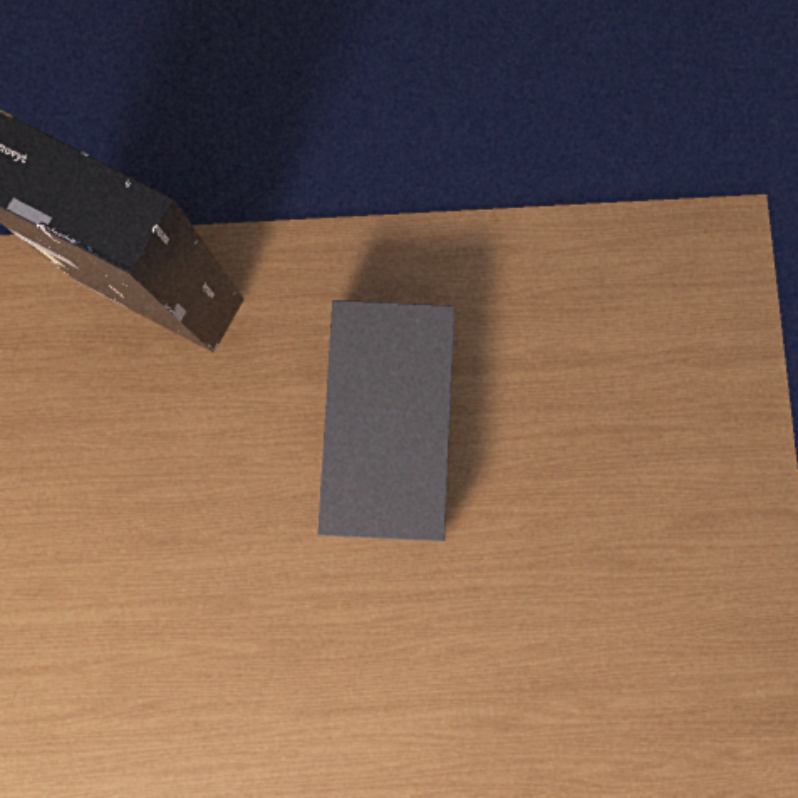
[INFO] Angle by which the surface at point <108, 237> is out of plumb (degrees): 90
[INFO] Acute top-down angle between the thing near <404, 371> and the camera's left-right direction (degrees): 87
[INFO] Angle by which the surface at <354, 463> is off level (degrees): 0
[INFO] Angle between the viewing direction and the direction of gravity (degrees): 8
